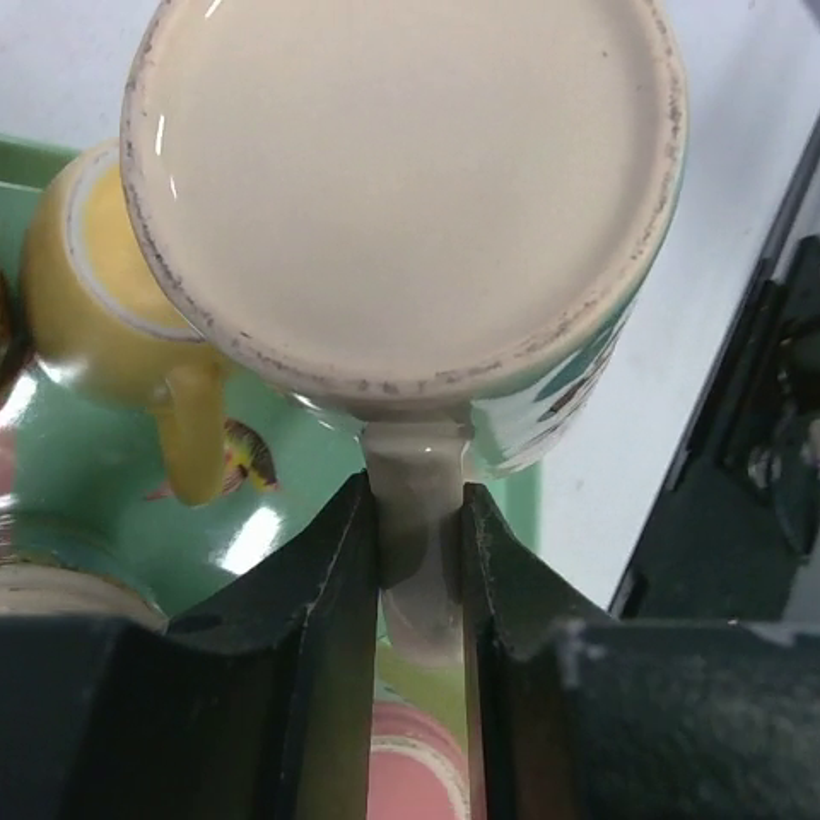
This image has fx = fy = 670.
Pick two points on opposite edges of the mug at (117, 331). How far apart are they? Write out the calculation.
Physical size ~ 10.7 cm
Edge pixels: (46, 191), (204, 501)
Size in pixels = sqrt((204 - 46)**2 + (501 - 191)**2) = 348 px
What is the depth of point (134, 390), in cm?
19.5
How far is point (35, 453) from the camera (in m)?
0.240
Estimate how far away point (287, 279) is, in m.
0.095
